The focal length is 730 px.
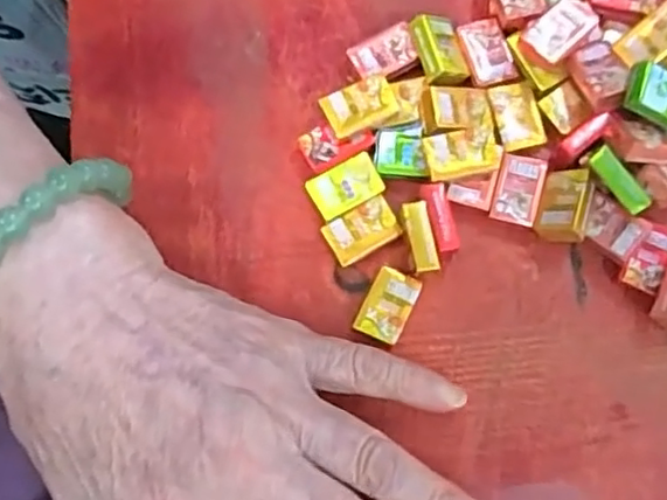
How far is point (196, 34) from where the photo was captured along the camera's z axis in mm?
287

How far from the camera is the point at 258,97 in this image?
0.924ft

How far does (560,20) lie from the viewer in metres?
0.256

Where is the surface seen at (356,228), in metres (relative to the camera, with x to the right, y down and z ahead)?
(0.008, -0.008, 0.260)

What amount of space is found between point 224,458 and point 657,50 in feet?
0.652

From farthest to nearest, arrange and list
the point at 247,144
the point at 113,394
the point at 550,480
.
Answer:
the point at 247,144, the point at 550,480, the point at 113,394

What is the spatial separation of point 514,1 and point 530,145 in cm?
5.5

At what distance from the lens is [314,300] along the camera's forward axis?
10.36 inches

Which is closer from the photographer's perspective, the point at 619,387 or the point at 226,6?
the point at 619,387

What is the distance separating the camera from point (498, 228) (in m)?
0.262

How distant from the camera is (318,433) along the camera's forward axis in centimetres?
22.6

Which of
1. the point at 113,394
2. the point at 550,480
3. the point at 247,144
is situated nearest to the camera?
the point at 113,394

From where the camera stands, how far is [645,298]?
25.5 centimetres

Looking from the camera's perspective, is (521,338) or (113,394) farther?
(521,338)

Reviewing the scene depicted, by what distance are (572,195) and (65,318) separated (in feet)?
0.559

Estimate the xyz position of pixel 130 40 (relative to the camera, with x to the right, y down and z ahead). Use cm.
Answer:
(-7.9, -8.1, 28.7)

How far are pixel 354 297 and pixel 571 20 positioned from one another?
0.126m

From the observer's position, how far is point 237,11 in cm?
28.8

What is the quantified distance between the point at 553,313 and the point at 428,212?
5.9cm

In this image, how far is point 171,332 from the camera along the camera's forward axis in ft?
0.728

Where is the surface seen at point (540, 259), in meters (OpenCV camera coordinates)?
(0.075, 0.004, 0.262)

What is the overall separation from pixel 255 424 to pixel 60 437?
0.056m

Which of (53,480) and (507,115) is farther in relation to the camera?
(507,115)
